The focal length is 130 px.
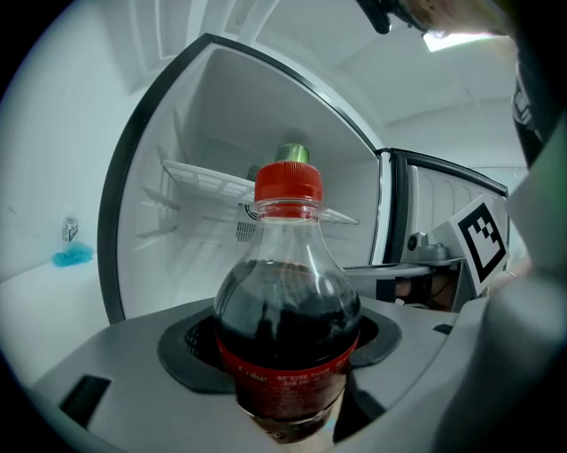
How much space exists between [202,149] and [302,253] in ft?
1.00

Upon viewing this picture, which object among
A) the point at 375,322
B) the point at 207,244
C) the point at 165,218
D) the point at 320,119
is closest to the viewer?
the point at 375,322

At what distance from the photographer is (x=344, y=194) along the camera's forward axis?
313mm

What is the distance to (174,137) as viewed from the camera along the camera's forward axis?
10.2 centimetres

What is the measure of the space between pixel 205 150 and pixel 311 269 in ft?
1.03

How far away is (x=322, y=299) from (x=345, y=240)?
0.27 m

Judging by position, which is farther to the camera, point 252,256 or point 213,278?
point 213,278

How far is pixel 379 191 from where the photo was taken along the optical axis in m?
0.25

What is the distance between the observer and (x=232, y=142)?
0.27 meters

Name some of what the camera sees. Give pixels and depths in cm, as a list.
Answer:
- cola bottle [285,310]: 6.8 cm
- red cap [287,184]: 8.6 cm

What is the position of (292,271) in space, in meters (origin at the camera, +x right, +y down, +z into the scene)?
(0.006, 0.026, 0.079)

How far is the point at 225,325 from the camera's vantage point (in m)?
0.07

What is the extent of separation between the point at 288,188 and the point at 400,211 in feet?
0.84

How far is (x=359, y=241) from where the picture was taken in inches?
10.88

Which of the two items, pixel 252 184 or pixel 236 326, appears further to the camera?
pixel 252 184

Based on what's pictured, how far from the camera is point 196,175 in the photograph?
5.05 inches

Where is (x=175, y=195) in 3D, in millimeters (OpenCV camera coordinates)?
(-165, -52, 172)

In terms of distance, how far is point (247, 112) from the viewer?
0.18 meters
